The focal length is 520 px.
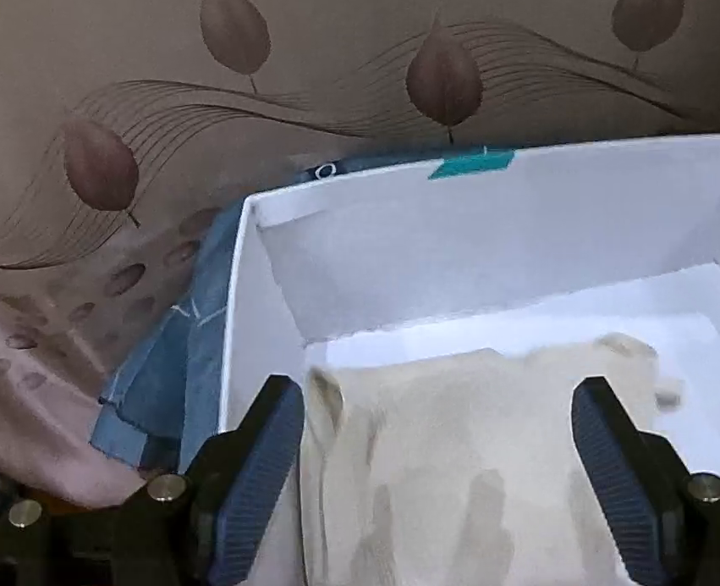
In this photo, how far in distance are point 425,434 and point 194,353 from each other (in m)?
0.165

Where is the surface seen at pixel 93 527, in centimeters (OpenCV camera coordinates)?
(-4.8, 4.2, 7.7)

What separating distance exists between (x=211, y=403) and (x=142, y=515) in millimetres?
229

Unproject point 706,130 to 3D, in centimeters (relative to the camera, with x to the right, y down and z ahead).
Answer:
(30.6, -14.1, 37.0)

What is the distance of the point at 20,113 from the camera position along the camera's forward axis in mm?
319

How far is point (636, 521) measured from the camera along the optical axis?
7.2cm

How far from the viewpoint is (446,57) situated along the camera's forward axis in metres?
0.342

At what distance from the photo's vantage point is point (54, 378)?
498 mm

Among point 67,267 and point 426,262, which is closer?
point 426,262

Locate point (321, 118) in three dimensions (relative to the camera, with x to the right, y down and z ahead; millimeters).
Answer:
(-34, -140, 403)

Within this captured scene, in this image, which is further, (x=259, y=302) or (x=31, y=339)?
(x=31, y=339)

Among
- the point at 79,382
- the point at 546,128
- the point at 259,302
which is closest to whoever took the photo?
the point at 259,302

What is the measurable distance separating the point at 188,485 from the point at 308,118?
1.198 ft

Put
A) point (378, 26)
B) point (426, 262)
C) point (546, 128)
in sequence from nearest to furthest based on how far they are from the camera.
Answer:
point (426, 262) < point (378, 26) < point (546, 128)

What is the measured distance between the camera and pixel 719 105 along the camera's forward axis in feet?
1.124

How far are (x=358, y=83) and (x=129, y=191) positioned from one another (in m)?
0.213

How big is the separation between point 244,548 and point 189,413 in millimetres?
241

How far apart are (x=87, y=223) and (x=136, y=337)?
0.433 feet

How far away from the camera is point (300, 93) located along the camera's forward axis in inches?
15.00

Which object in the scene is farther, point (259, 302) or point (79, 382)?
point (79, 382)

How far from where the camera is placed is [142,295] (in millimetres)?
470

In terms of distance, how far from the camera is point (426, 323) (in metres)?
0.315

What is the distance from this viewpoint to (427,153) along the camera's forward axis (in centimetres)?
43.1
